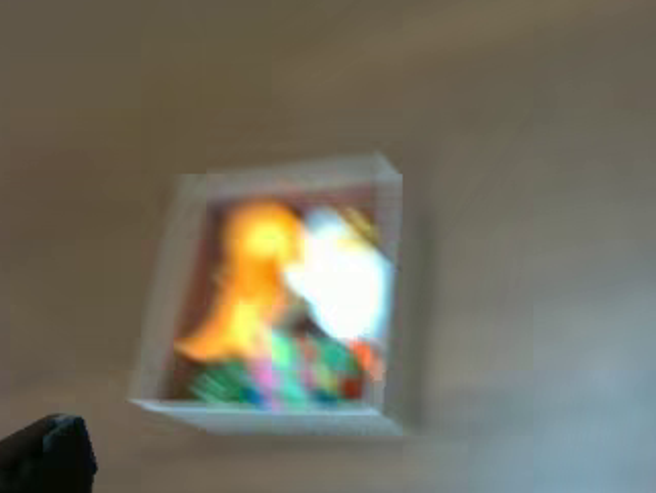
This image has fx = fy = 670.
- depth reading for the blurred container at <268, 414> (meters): 0.505
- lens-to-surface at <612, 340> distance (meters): 0.468
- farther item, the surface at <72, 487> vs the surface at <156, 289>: surface at <156, 289>
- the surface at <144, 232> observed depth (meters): 0.690
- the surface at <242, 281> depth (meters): 0.549
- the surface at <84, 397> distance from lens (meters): 0.644
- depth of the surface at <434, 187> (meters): 0.574
